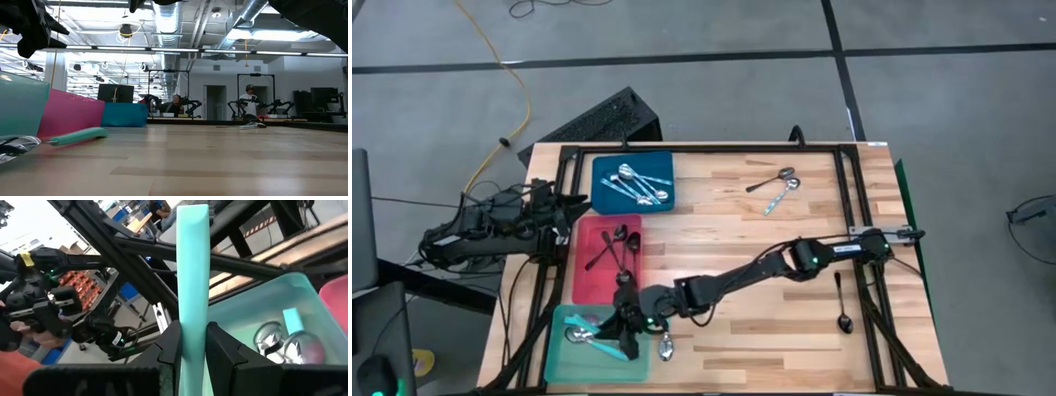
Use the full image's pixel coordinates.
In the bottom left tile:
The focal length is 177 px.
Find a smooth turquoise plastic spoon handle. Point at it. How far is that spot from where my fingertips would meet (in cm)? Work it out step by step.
Where the fingertips would meet: at (192, 329), depth ≈ 10.9 cm
Smooth turquoise plastic spoon handle: at (192, 271), depth ≈ 8.5 cm
Forward = object depth − fingertip depth = 8.5 − 10.9 = -2.4 cm
Right of the fingertips ≈ -0.2 cm
Down from the fingertips ≈ -3.2 cm
Total distance = √(forward² + right² + down²) = √((-2.4)² + (-0.2)² + (-3.2)²) = 4.0 cm
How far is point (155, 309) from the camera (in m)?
0.324
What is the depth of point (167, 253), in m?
0.253
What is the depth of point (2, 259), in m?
0.345
